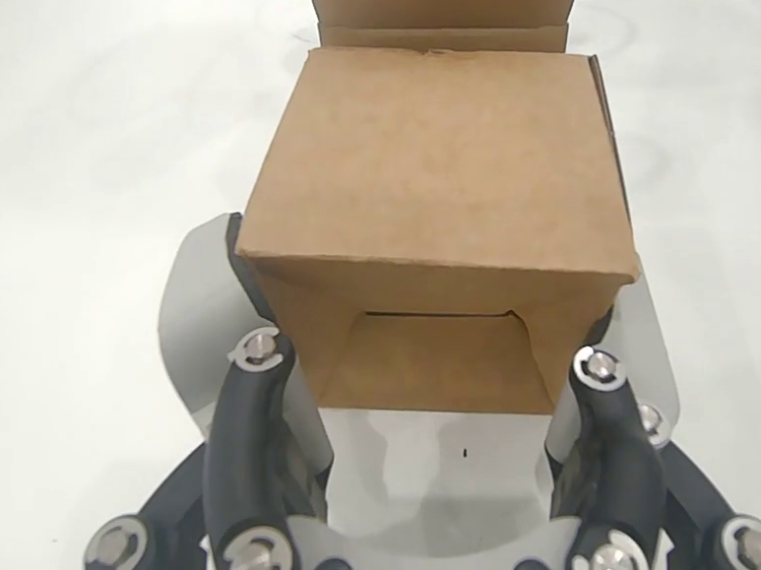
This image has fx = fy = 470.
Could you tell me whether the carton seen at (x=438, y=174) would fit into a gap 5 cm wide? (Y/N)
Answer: N.
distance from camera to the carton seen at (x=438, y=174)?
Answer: 10.4 cm.
